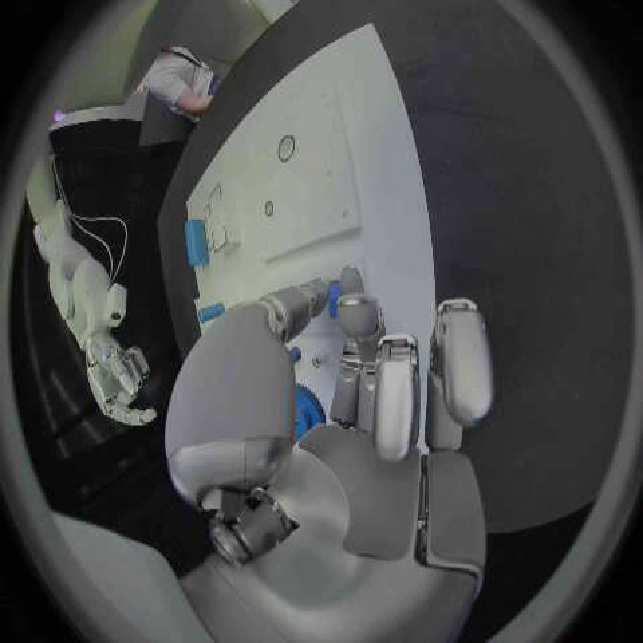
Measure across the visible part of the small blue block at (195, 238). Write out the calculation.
Real span ≈ 6.3 cm
Opposite edges: (193, 219), (199, 264)
Apparent span = sqrt((199 - 193)^2 + (264 - 219)^2) = 45 px
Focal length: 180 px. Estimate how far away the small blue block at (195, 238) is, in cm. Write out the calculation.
Depth = focal length * real span / apparent span = 180 * 6.3 / 45 = 25.2 cm
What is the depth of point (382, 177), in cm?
11.9
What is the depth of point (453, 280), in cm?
11.5
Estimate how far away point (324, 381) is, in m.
0.189
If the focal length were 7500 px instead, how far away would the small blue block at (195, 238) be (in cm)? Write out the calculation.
Depth = focal length * real span / apparent span = 7500 * 6.3 / 45 = 1050.0 cm
